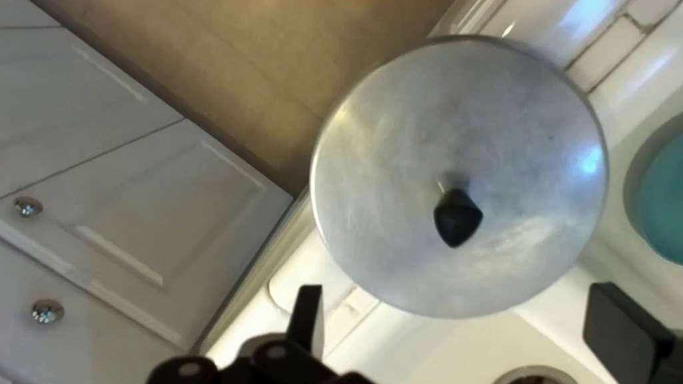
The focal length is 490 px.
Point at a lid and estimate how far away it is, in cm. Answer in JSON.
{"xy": [459, 177], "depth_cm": 23.0}
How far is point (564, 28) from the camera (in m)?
0.24
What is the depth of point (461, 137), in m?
0.22
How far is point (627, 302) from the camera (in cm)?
13.8
